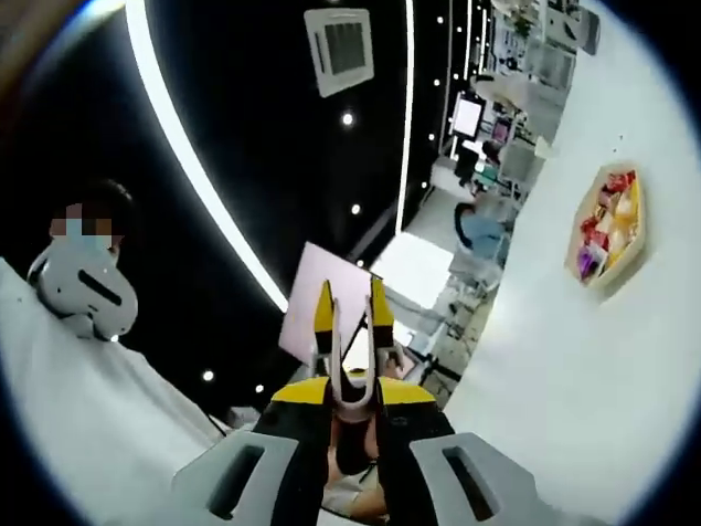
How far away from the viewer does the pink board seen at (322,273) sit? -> About 0.94 meters.
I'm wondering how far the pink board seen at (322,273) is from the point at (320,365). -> About 0.74 meters.
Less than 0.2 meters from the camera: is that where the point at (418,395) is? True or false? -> True.
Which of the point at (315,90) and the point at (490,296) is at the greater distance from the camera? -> The point at (490,296).
